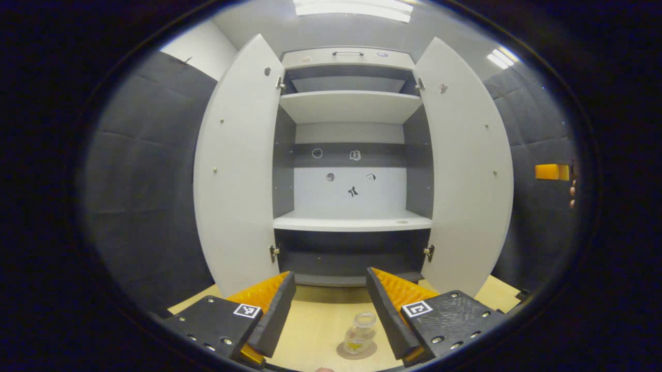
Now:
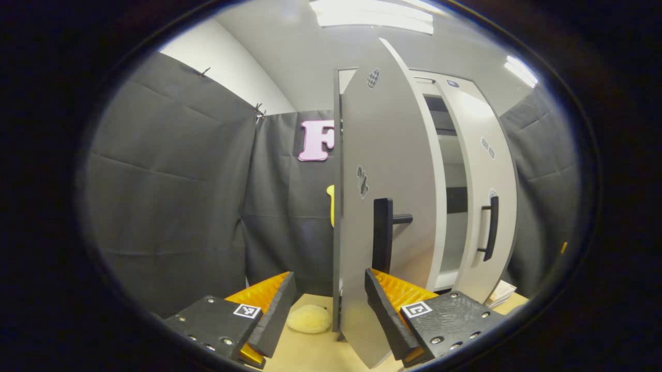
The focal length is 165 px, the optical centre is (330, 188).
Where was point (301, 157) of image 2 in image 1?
hidden
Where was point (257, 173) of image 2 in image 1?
hidden
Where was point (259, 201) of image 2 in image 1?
hidden
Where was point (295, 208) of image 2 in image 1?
hidden
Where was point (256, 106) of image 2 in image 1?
hidden
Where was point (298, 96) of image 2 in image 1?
hidden
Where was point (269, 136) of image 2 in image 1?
hidden
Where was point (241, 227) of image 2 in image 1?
hidden
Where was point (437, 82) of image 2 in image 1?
[365, 53]
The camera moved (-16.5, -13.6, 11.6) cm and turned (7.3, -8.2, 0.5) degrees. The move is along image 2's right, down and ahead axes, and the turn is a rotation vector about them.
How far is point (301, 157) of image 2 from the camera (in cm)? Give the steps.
In image 1: hidden, so can't triangulate
Depth: about 102.1 cm
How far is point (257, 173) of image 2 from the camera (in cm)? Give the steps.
In image 1: hidden, so can't triangulate
Depth: about 100.0 cm
